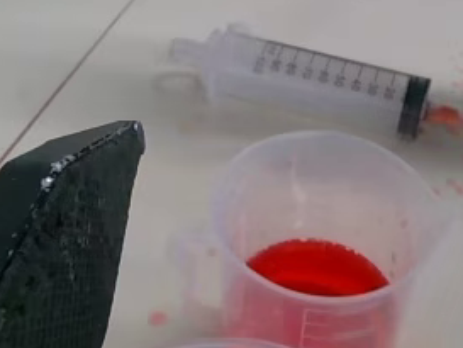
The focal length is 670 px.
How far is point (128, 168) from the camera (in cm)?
9.5
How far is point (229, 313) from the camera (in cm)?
24.6
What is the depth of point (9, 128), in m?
0.375
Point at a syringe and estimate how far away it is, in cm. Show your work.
Position in the image: (239, 67)
Endpoints: (292, 109), (304, 49)
Size in the image = √((304 - 292)² + (109 - 49)²) = 61 px
True size ≈ 3.6 cm
Depth = focal length · true size / size in the image = 670 · 3.6 / 61 = 39.5 cm
